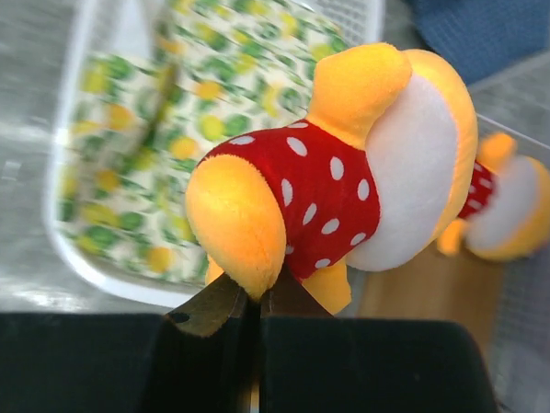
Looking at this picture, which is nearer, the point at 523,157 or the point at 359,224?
the point at 359,224

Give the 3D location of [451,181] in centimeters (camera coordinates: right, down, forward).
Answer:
(7.9, -1.1, 16.1)

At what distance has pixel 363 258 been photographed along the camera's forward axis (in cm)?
17.6

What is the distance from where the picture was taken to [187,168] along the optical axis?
0.932 ft

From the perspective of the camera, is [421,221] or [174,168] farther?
[174,168]

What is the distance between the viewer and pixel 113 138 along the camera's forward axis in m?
0.269

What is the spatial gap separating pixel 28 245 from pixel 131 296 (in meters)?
0.134

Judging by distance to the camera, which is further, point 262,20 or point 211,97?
point 262,20

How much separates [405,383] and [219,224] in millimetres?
76

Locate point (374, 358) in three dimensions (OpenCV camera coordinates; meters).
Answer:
(0.009, 0.013, 0.031)

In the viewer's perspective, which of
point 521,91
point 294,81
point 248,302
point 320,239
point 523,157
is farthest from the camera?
point 521,91

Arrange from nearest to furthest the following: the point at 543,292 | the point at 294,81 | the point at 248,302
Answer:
the point at 248,302 → the point at 294,81 → the point at 543,292

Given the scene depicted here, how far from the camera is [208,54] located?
31.7 centimetres

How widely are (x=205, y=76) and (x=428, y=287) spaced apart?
0.336 metres

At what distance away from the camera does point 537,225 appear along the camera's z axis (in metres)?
0.360

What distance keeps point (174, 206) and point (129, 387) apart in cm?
26.2

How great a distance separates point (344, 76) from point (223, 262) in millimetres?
83

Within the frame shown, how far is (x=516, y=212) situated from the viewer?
0.362 meters

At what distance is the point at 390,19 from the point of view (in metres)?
0.438

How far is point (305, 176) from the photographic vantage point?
123 mm

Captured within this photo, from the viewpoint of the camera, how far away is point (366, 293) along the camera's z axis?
0.402m

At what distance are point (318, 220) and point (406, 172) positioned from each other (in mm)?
50

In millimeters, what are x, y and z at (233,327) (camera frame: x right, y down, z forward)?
(-4, 13, 38)
